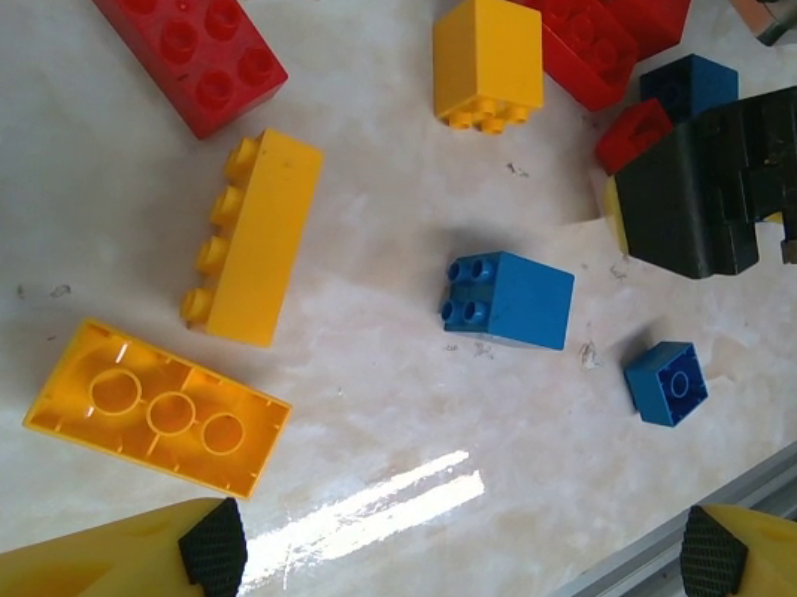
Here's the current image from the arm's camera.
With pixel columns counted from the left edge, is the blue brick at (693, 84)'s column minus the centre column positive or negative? positive
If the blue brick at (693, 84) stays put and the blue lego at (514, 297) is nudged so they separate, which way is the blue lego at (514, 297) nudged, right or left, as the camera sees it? left
